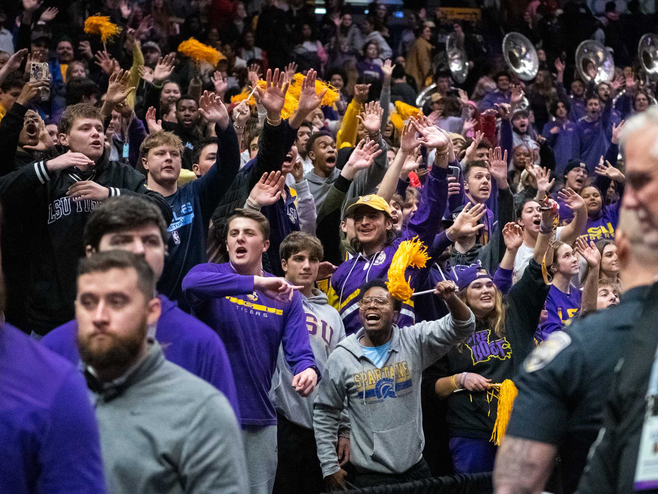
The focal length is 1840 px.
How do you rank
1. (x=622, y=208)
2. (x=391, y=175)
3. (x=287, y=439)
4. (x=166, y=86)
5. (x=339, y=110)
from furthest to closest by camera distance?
(x=339, y=110) > (x=166, y=86) > (x=391, y=175) > (x=287, y=439) > (x=622, y=208)

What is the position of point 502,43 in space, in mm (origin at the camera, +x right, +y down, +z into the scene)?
(2722, -3185, 28750)

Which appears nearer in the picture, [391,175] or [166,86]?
[391,175]

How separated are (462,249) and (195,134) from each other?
129 inches

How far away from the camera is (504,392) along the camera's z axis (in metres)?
10.9

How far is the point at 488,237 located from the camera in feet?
47.9

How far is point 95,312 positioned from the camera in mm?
4941

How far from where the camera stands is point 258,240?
9.46 meters

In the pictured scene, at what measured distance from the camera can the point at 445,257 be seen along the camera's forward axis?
509 inches

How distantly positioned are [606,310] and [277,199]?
6.01 metres

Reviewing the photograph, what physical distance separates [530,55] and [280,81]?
16.7 metres

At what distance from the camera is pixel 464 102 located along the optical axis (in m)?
22.1

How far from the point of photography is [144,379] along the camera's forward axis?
16.3 feet

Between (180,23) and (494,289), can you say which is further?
(180,23)

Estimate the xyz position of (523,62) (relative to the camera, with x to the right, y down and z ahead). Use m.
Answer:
(2.93, -2.78, 27.64)

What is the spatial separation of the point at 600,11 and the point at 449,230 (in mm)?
25505

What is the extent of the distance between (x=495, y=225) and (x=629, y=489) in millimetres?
10244

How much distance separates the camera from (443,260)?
12.8m

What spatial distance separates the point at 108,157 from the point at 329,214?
3098mm

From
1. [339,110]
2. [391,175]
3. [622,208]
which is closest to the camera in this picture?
[622,208]

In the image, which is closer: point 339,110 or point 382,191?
point 382,191

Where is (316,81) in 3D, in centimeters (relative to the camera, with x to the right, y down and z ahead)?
(-10, -138, 1533)

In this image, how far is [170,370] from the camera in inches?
198
